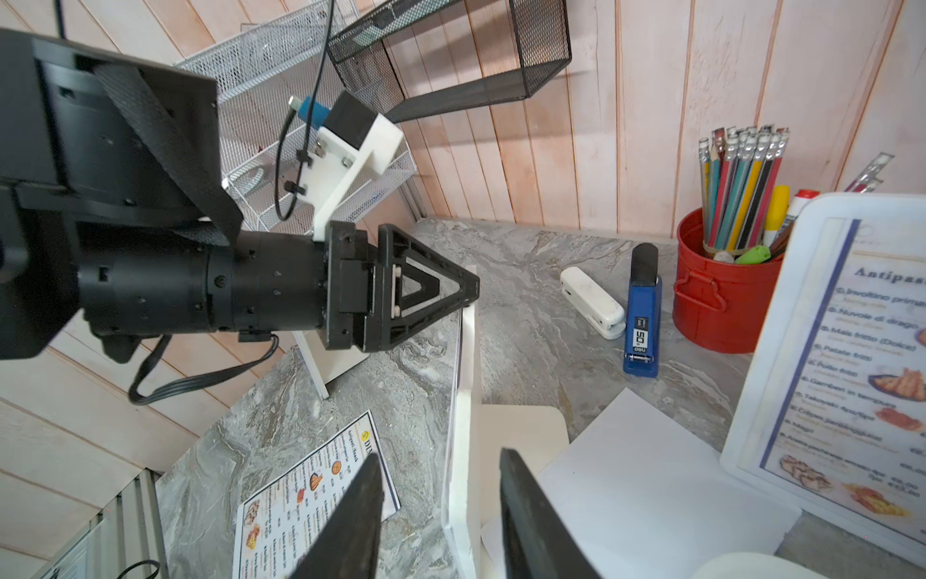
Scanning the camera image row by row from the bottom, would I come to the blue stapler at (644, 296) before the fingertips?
No.
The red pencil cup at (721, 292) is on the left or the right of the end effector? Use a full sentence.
The red pencil cup at (721, 292) is positioned to the gripper's right.
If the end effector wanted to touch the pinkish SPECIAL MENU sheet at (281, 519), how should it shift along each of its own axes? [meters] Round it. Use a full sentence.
The arm brings its fingertips to the pinkish SPECIAL MENU sheet at (281, 519) by translating the gripper 0.21 meters left, 0.34 meters down and 0.18 meters forward.
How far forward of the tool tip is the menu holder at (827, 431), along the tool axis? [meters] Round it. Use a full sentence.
The menu holder at (827, 431) lies ahead of the gripper tips, along the gripper axis, by 0.09 meters.
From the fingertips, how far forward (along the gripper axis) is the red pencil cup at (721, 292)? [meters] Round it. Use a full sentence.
For the fingertips to be even with the red pencil cup at (721, 292), the arm must advance 0.21 meters.
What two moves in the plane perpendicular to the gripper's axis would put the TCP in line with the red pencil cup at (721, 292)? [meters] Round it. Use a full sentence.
The in-plane displacement from the gripper axis to the red pencil cup at (721, 292) amounts to 0.26 meters right and 0.05 meters down.
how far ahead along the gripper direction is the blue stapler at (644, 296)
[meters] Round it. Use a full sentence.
For the fingertips to be even with the blue stapler at (644, 296), the arm must advance 0.27 meters.
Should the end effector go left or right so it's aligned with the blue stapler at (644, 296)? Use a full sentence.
Aligning the TCP with the blue stapler at (644, 296) requires a shift to the right.
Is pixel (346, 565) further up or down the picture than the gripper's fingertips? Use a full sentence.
In the picture, pixel (346, 565) appears further down.
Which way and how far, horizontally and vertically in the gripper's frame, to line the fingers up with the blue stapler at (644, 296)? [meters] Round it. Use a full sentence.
The sideways and vertical offset from the gripper's axis to the blue stapler at (644, 296) is 0.23 meters right and 0.09 meters down.
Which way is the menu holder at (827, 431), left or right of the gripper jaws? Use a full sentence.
Aligning the TCP with the menu holder at (827, 431) requires a shift to the right.
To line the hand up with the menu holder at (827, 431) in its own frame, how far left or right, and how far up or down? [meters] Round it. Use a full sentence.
To line the gripper up with the menu holder at (827, 431) in its own frame, it should move 0.26 meters right and 0.09 meters down.
